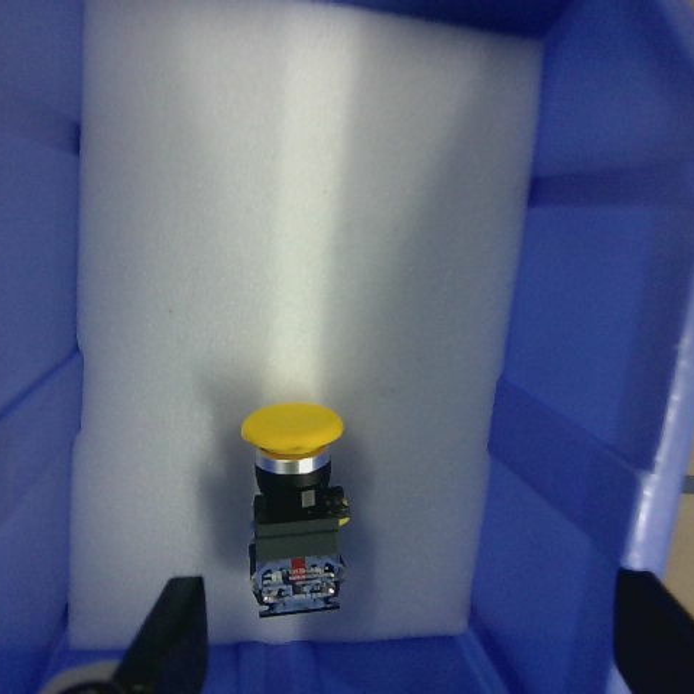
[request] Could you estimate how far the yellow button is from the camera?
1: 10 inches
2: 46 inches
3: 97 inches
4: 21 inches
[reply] 1
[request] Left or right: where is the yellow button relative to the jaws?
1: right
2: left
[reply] 2
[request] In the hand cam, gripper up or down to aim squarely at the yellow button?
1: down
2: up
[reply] 2
